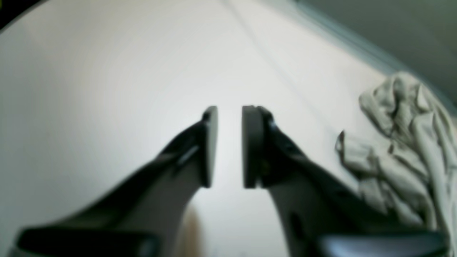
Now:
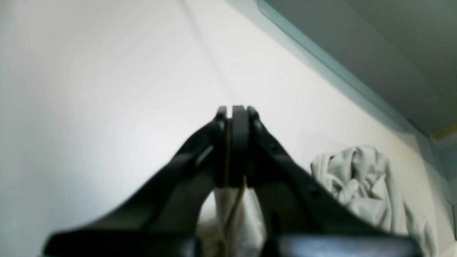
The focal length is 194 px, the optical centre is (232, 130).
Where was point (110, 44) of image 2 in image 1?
[188, 52]
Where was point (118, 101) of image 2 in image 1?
[204, 97]
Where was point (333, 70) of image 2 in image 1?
[371, 58]
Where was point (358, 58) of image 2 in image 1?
[397, 43]
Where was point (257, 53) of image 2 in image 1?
[300, 48]
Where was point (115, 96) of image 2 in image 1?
[201, 94]
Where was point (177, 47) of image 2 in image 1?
[235, 50]
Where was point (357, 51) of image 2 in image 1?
[396, 36]
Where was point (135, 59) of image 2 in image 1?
[208, 63]
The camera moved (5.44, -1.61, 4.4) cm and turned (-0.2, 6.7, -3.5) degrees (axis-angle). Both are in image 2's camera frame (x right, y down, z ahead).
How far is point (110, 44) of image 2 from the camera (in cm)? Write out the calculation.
Same point in image 1: (188, 52)
Lens distortion: small
Corrected for the turn = (188, 52) rotated by (0.2, -6.7, 3.5) degrees = (168, 45)
Shift in x = 168 − 110 = 58 px
Pixels from centre = 168 − 232 = -64 px
Depth = (focal length × move right − pixels from centre × move ahead) ÷ shift = (194 × 5.44 − (-64) × 4.4) ÷ 58 = (1055.36 − (-281.6)) ÷ 58 = 1336.96 ÷ 58 = 23.1 cm
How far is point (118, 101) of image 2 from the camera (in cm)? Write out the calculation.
Same point in image 1: (204, 97)
Lens distortion: small
Corrected for the turn = (204, 97) rotated by (0.2, -6.7, 3.5) degrees = (182, 93)
Shift in x = 182 − 118 = 64 px
Pixels from centre = 182 − 232 = -50 px
Depth = (focal length × move right − pixels from centre × move ahead) ÷ shift = (194 × 5.44 − (-50) × 4.4) ÷ 64 = (1055.36 − (-220)) ÷ 64 = 1275.36 ÷ 64 = 19.9 cm
